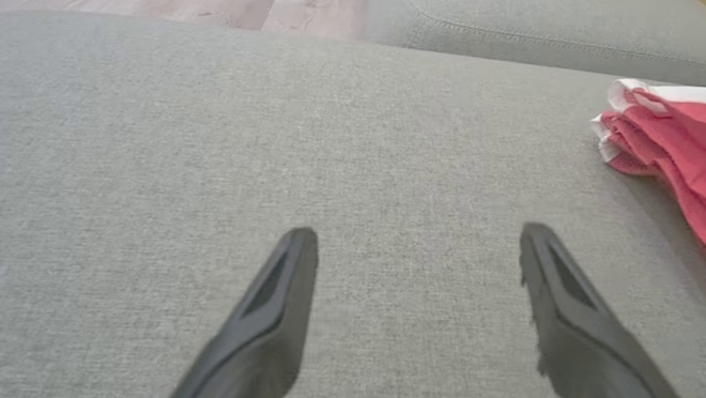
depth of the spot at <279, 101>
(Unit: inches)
about 13.2 in
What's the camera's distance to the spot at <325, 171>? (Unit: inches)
about 11.1 in
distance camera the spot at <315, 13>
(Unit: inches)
about 59.5 in
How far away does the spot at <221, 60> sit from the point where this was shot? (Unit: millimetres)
about 385 mm
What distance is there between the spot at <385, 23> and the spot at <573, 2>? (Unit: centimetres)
about 25.9 cm
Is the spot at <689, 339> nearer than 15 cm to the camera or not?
no
